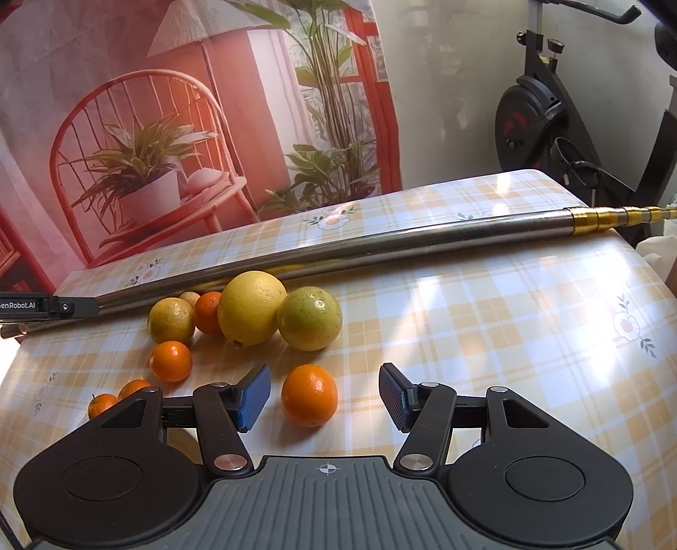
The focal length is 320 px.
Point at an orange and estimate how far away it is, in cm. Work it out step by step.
Position in the image: (309, 396)
Edges: (280, 396), (338, 396)
Apparent span = 338 − 280 = 58 px
True span ≈ 3.5 cm
Depth = focal length × true span ÷ apparent span = 320 × 3.5 ÷ 58 = 19.3 cm
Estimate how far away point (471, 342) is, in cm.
20.8
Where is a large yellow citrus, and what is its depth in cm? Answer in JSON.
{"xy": [252, 308], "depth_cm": 22.8}
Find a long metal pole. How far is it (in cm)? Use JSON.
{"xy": [381, 246], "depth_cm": 27.6}
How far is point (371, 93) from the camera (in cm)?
73.7
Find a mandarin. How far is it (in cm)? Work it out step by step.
Position in the image: (208, 312)
Edges: (207, 292), (208, 334)
Apparent span = √((208 − 207)² + (334 − 292)²) = 42 px
True span ≈ 3.6 cm
Depth = focal length × true span ÷ apparent span = 320 × 3.6 ÷ 42 = 27.4 cm
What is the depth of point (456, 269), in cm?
26.4
